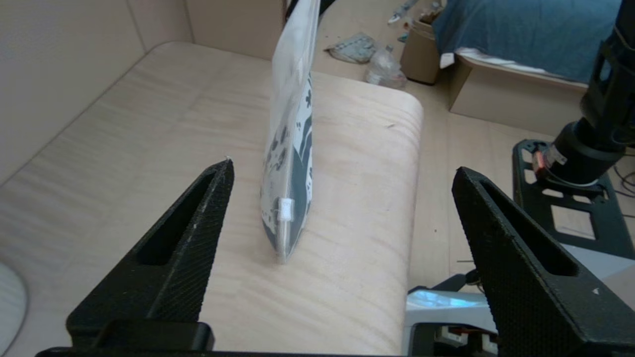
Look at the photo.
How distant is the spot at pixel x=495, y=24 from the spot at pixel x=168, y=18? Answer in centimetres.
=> 116.2
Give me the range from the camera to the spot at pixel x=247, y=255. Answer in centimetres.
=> 26.0
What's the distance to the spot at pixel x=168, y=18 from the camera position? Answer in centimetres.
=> 40.4
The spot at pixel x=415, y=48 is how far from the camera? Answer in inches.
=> 59.6
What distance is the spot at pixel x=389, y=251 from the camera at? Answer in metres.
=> 0.275
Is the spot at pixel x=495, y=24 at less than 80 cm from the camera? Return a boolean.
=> False
